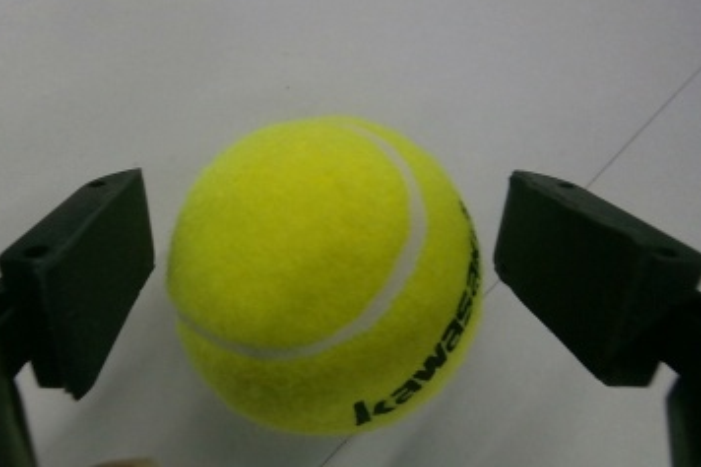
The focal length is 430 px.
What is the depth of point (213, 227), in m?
0.069
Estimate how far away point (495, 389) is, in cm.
12.8
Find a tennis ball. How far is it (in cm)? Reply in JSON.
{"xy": [323, 263], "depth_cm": 6.3}
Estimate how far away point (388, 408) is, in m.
0.073
